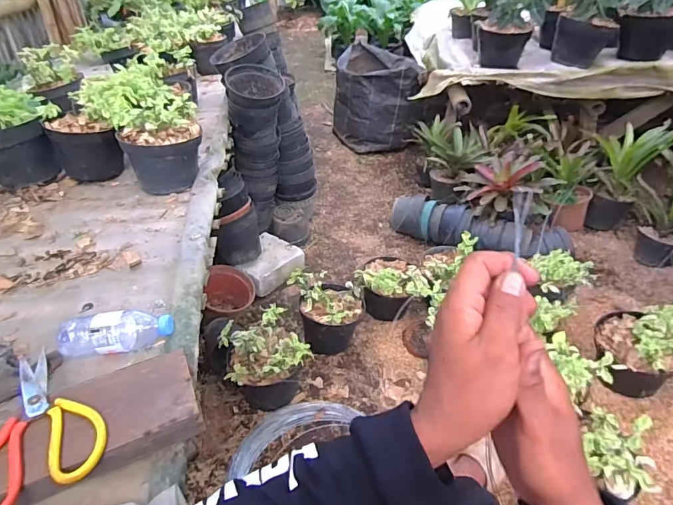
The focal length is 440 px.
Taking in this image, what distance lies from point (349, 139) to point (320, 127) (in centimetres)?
33.2

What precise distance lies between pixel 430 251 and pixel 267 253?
1.659ft

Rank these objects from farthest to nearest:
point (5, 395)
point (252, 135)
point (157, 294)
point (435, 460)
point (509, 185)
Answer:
point (509, 185)
point (252, 135)
point (157, 294)
point (5, 395)
point (435, 460)

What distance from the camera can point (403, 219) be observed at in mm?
1583

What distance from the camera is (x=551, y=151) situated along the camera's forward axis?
5.398 ft

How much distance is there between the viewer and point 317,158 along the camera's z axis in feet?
6.925

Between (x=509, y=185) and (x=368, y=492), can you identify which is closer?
(x=368, y=492)

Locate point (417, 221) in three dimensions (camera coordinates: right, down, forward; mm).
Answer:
(283, -112, 1538)

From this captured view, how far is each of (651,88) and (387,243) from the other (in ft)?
4.238

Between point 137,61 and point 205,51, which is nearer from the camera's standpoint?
point 137,61

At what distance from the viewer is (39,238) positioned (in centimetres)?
86.0

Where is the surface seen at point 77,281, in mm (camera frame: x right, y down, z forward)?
(-433, 47, 720)

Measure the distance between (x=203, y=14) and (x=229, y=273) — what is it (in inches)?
54.69

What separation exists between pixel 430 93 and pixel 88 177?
1.393 meters

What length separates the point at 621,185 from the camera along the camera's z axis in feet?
5.203

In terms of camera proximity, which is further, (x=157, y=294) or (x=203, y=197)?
(x=203, y=197)

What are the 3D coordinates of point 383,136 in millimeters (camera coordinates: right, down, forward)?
(224, -567, 2119)

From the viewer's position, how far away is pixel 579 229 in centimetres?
162.2

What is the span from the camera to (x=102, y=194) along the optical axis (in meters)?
1.000

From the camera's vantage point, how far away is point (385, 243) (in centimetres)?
158.9

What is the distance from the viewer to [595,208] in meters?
1.673

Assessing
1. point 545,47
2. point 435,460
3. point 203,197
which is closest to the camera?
point 435,460

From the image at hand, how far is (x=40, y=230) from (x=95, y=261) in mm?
227
